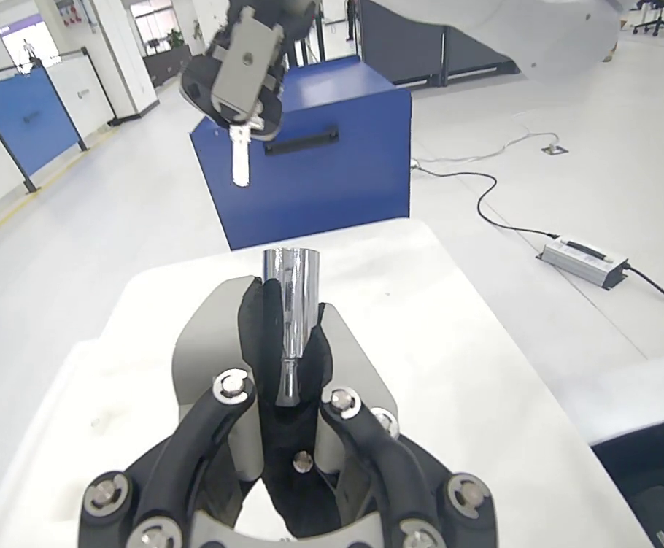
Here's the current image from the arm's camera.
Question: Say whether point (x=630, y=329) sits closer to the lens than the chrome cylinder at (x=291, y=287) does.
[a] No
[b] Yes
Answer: a

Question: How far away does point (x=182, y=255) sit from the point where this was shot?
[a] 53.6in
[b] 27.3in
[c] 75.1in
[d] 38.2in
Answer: c

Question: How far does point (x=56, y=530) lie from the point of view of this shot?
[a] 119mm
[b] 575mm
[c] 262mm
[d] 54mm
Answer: c

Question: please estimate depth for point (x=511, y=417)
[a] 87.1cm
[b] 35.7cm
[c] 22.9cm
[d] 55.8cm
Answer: b

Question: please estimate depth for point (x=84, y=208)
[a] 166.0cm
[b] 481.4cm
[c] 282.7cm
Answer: c

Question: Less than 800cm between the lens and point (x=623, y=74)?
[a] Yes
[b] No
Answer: a

